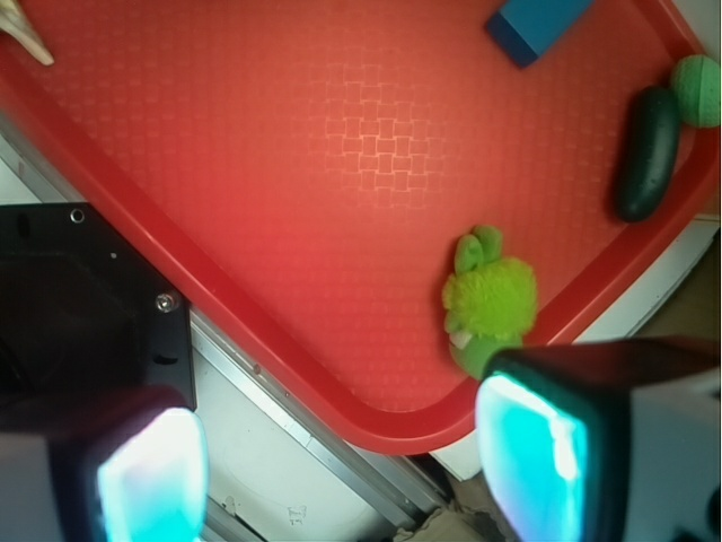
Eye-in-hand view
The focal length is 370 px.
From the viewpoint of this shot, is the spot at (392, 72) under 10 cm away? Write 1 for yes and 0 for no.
0
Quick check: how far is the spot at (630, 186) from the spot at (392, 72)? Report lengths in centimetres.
~13.5 cm.
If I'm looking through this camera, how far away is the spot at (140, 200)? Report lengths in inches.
~7.2 in.
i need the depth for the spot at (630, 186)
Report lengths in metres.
~0.181 m.
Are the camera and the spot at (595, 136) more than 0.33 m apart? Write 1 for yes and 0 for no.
0
